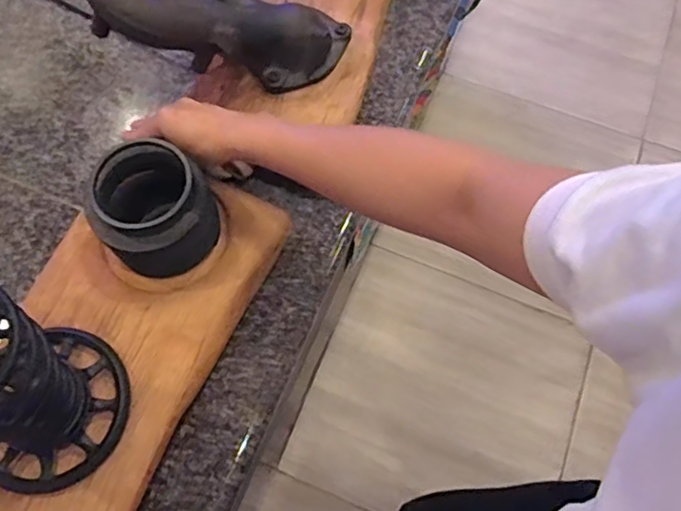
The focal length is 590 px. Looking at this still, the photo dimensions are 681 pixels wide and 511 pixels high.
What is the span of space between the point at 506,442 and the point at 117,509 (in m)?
1.15

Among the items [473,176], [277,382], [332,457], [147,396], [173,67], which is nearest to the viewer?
[473,176]

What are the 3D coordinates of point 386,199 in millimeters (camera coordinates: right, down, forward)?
(35, -44, 464)

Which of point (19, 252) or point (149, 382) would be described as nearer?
point (149, 382)

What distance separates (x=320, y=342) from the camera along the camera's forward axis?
149.3cm

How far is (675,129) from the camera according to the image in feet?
6.06

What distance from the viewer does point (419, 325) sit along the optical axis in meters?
1.56

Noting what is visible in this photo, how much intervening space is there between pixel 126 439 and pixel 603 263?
1.308ft

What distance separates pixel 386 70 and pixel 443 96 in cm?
115.9

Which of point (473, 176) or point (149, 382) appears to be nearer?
point (473, 176)

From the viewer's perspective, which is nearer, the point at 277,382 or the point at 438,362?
the point at 277,382

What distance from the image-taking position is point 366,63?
667 mm

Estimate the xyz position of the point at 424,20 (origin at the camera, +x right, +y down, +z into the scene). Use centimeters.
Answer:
(10.7, -30.1, 76.0)

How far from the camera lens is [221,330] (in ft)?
1.80

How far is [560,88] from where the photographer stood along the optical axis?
1899 millimetres

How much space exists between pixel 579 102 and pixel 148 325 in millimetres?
1717

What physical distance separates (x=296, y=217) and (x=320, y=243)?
0.132 feet

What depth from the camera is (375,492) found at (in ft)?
4.57

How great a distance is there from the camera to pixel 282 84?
636mm

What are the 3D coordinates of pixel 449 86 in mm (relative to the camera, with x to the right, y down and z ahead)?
(336, -526, 1849)

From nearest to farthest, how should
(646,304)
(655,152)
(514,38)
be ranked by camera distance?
(646,304) → (655,152) → (514,38)

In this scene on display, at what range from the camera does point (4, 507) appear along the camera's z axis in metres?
0.47

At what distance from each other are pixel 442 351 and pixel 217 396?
1050 mm
